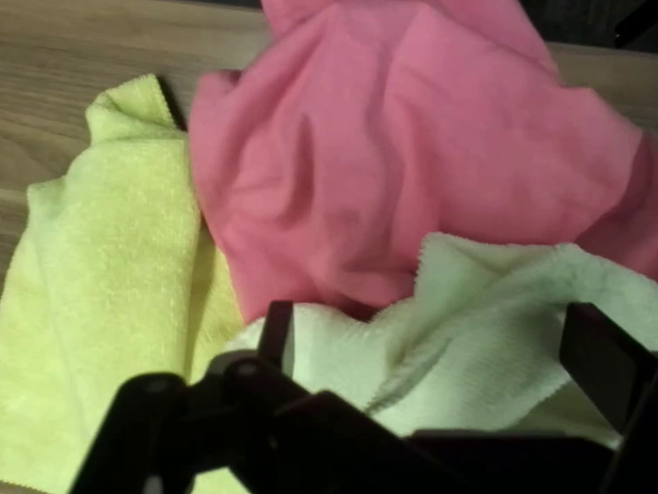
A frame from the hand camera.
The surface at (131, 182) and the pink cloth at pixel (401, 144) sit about 11 cm from each other.
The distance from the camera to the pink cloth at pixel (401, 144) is 21 cm.
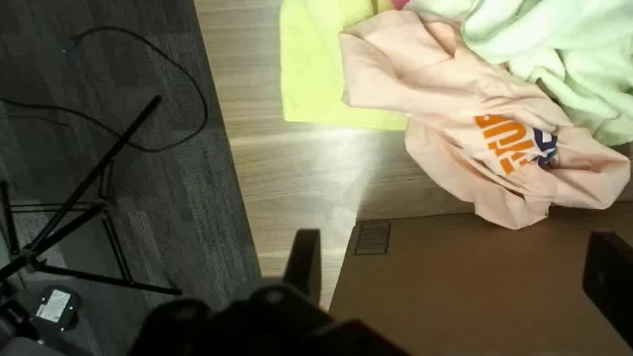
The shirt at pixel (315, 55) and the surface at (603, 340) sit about 39 cm from each other.
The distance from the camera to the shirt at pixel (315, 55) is 55 cm.
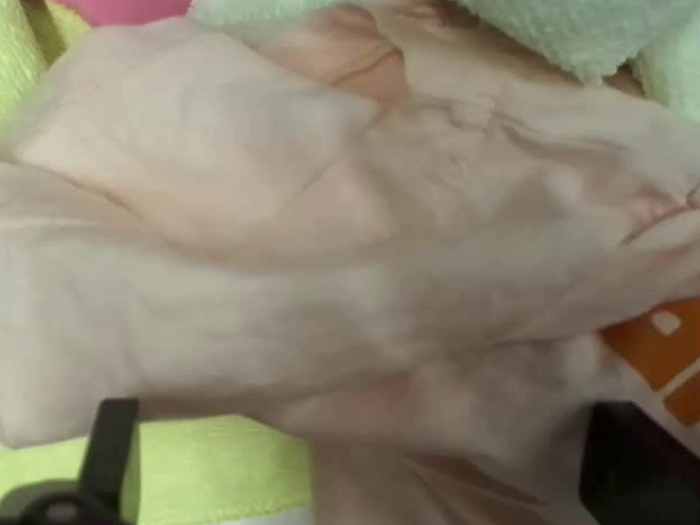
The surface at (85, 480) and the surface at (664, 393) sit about 11 cm from each other.
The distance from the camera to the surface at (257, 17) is 22 cm.
